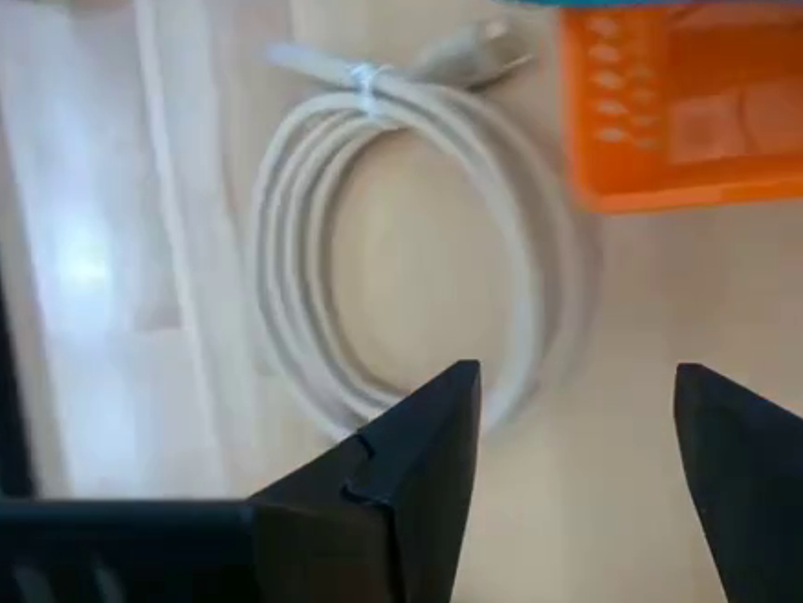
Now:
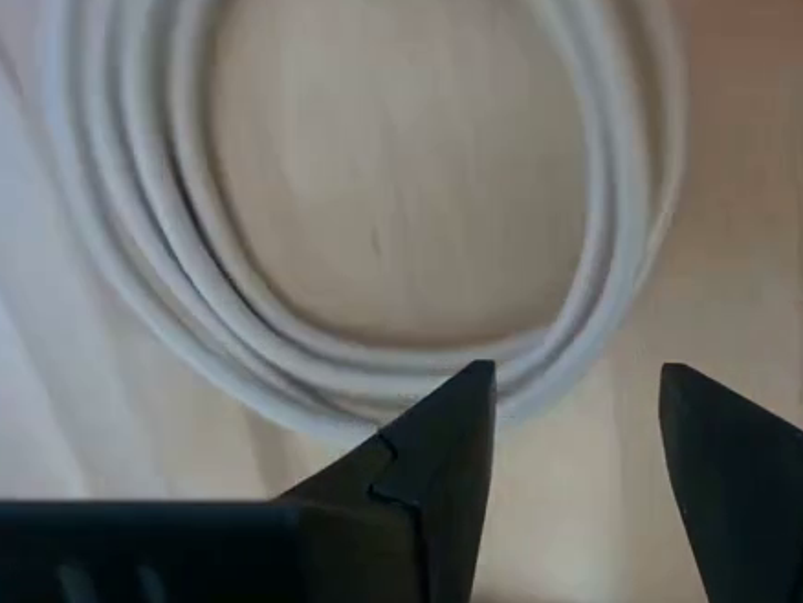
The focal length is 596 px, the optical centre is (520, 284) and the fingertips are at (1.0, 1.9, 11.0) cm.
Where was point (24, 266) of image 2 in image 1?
[217, 329]
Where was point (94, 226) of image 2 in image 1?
[258, 311]
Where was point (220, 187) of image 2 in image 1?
[326, 286]
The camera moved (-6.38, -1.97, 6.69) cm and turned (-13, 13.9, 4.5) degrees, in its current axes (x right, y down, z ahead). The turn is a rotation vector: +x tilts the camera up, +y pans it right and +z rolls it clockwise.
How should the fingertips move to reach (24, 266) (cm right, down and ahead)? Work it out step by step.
Same point in image 1: (217, 329)
Lens distortion: small
With the camera's turn undone = (217, 329) rotated by (13, -13.9, -4.5) degrees = (2, 223)
Parallax in y = 223 - 266 = -43 px
Pixels from centre = 223 - 284 = -61 px
Depth = (focal length * move down - pixels from centre * move ahead) / parallax = (596 * (-1.97) - (-61) * 6.69) / (-43) = (-1174.12 - (-408.09)) / (-43) = -766.03 / (-43) = 17.8 cm
Right of the camera ~ -15.1 cm
Down from the camera ~ -0.5 cm
Offset = (right, down, depth) - fingertips = (-15.1, -0.5, 17.8) - (1.0, 1.9, 11.0) = (-16.1, -2.4, 6.8) cm
Between the fingers? no
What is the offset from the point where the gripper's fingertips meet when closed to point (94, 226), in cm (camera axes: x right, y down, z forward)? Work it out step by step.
Same point in image 1: (258, 311)
Lens distortion: small
With the camera's turn undone = (258, 311) rotated by (13, -13.9, -4.5) degrees = (53, 198)
Parallax in x = 53 - 94 = -41 px
Pixels from centre = 53 - 520 = -467 px
Depth = (focal length * move right - pixels from centre * move ahead) / parallax = (596 * (-6.38) - (-467) * 6.69) / (-41) = (-3802.48 - (-3124.23)) / (-41) = -678.25 / (-41) = 16.5 cm
Right of the camera ~ -11.9 cm
Down from the camera ~ -1.7 cm
Offset = (right, down, depth) - fingertips = (-11.9, -1.7, 16.5) - (1.0, 1.9, 11.0) = (-12.9, -3.6, 5.5) cm
Between the fingers? no
